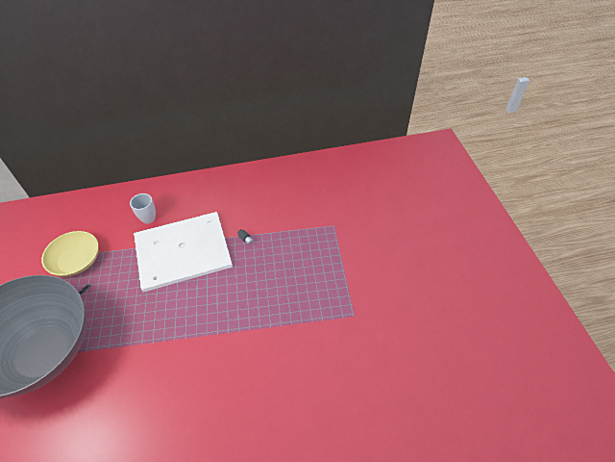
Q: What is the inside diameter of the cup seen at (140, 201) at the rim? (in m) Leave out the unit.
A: 0.043
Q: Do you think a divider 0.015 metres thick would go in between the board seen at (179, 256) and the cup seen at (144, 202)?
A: yes
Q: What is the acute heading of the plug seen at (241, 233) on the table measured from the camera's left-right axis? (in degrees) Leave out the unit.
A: 47
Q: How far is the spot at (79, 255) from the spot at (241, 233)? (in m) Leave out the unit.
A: 0.352
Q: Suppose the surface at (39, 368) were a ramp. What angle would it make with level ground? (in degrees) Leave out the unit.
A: 0
